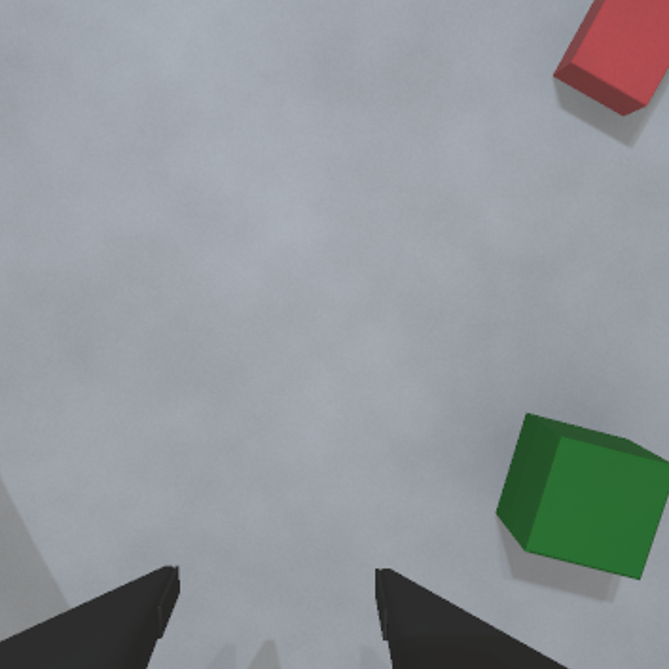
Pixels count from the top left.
[request] Guess how far the block seen at (626, 44) is from the lens. Answer in centimeters.
[reply] about 21.0 cm
[request] How far is the block seen at (626, 44) from the surface at (486, 235)? Answer in centimeters.
[reply] about 6.3 cm
[request] I'd like the distance from the camera to the surface at (218, 31). Answer in centimeters.
[reply] about 22.0 cm
[request] If you measured straight from the surface at (220, 108) to the surface at (184, 370) with a ruler, what would you get? Answer in centimeters.
[reply] about 7.9 cm
[request] How far is the surface at (503, 99) from me, looking through this camera? Answer in centimeters.
[reply] about 22.5 cm
[request] Compute the depth of the surface at (463, 569) in camera coordinates. Answer in centimeters.
[reply] about 24.0 cm
[request] I want to know how far the surface at (184, 370) is from the camera. Answer in centimeters.
[reply] about 22.9 cm
